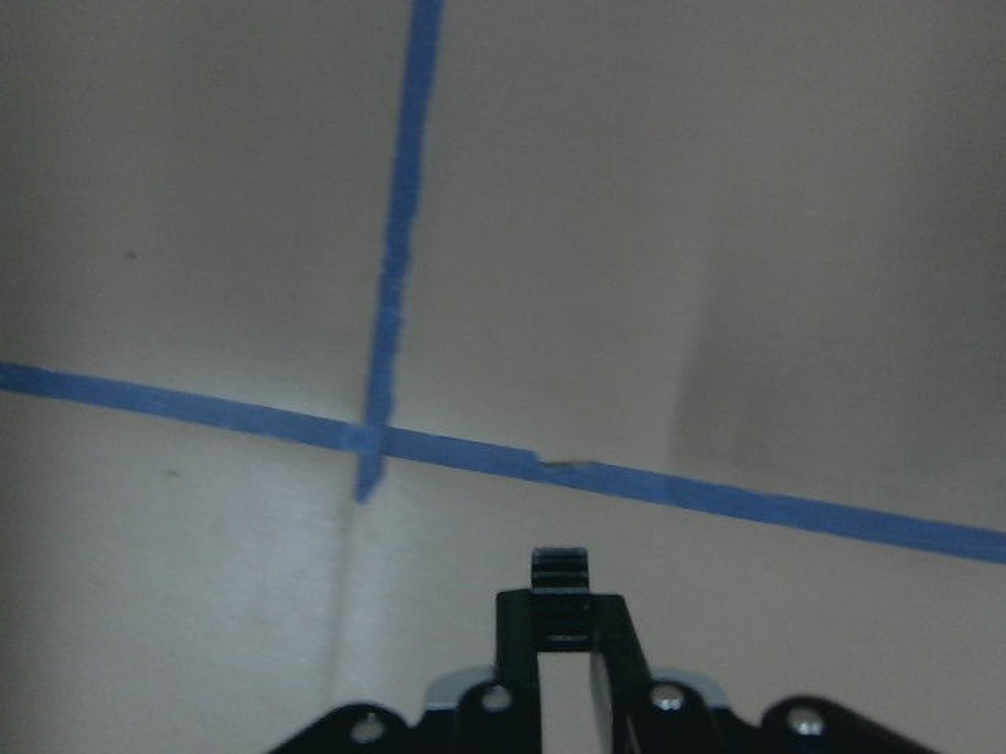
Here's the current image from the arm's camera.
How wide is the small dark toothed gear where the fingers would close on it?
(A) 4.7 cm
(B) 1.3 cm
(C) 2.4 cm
(B) 1.3 cm
